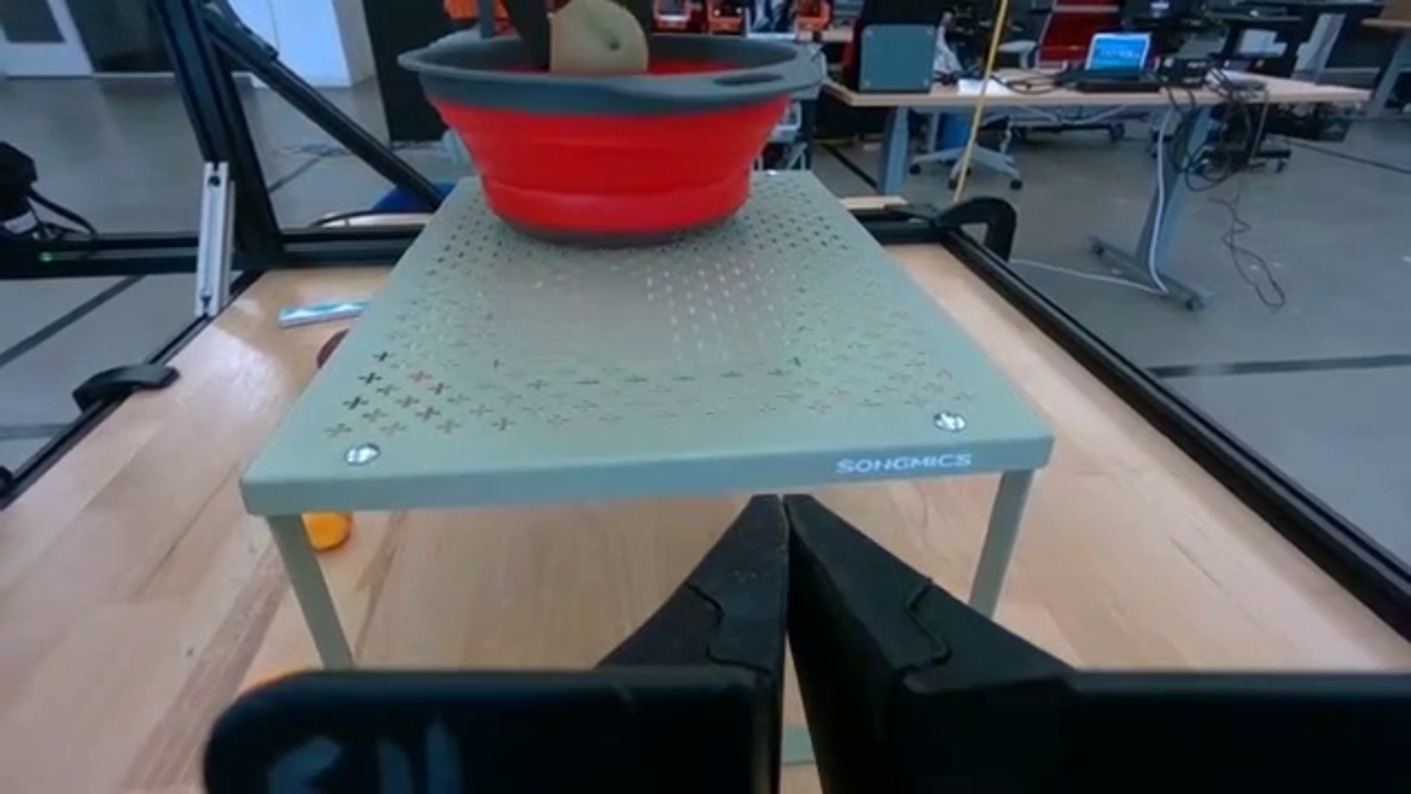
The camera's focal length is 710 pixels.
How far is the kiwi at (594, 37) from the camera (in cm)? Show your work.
Real size ≈ 4.6 cm
Edges: (552, 37), (644, 37)
Size in pixels = 644 − 552 = 92 px
Distance from the camera = focal length × real size / size in pixels = 710 × 4.6 / 92 = 35.5 cm
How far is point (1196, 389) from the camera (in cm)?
220.6
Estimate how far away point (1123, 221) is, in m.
3.60
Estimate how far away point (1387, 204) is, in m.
3.80
